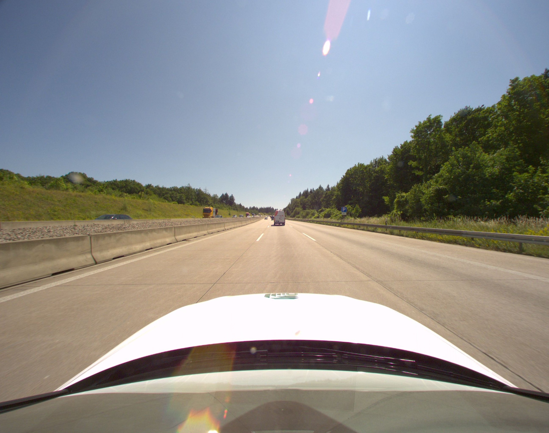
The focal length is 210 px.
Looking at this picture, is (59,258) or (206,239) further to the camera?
(206,239)

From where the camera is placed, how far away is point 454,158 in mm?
20525

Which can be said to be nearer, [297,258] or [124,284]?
[124,284]

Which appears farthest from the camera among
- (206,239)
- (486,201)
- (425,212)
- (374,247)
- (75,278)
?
(425,212)

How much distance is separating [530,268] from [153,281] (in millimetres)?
10099

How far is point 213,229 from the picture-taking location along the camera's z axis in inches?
815

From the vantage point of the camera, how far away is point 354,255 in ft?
25.9

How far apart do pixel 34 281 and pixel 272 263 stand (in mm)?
6154

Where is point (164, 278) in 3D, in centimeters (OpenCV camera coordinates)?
(-288, 158, 518)

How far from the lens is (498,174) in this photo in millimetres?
18087

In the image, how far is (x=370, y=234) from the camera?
55.8ft

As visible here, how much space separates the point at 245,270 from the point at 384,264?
4.32 meters

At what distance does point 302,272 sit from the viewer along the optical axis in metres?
5.61

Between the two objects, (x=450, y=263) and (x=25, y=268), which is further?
(x=450, y=263)

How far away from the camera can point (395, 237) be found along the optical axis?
1405cm

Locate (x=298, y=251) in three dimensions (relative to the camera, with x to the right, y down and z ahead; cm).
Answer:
(89, 158, 917)

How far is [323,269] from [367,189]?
65276 millimetres

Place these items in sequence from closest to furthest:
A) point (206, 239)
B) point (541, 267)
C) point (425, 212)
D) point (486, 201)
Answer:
point (541, 267) < point (206, 239) < point (486, 201) < point (425, 212)

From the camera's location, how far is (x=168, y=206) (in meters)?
69.5

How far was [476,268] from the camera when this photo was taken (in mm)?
5841

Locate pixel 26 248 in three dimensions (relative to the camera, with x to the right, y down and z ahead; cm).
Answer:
(-638, 83, 520)

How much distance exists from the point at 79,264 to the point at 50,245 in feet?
3.16

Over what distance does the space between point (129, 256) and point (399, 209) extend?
99.6ft
